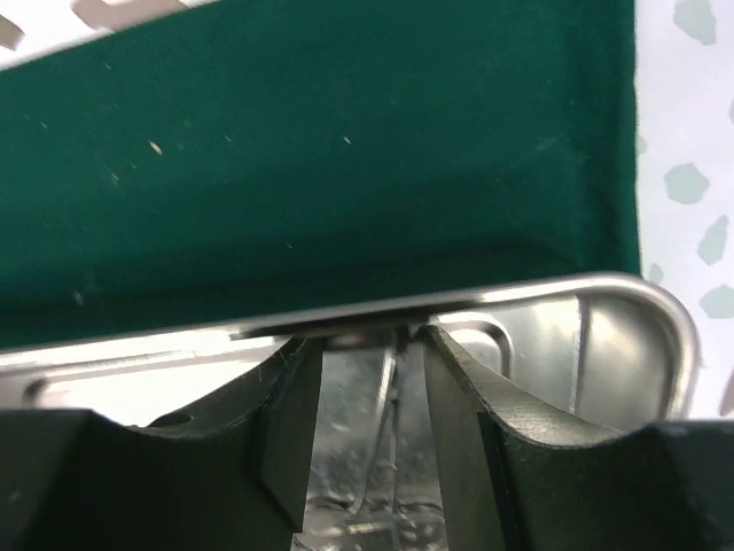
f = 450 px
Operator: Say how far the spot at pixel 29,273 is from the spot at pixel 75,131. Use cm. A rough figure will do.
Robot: Around 5 cm, point to point.
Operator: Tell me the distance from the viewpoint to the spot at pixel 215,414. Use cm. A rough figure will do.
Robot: Looks like 8 cm.
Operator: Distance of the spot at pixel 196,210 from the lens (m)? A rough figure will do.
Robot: Looks like 0.13 m.
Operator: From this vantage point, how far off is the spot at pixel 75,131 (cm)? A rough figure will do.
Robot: 12 cm or so.
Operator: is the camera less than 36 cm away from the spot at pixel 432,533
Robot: Yes
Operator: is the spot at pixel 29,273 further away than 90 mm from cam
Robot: Yes
